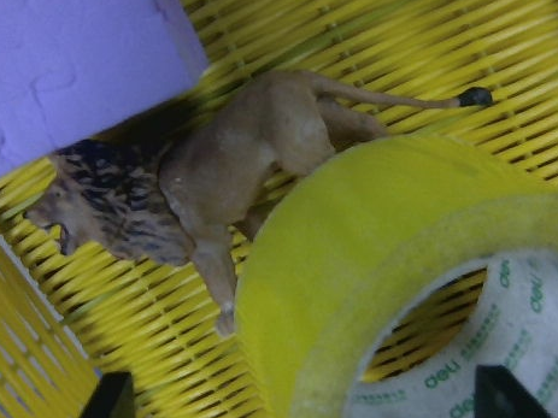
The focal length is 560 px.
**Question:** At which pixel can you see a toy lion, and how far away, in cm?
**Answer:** 221,166, 16 centimeters

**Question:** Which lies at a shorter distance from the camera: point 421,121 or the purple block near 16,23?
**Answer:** purple block near 16,23

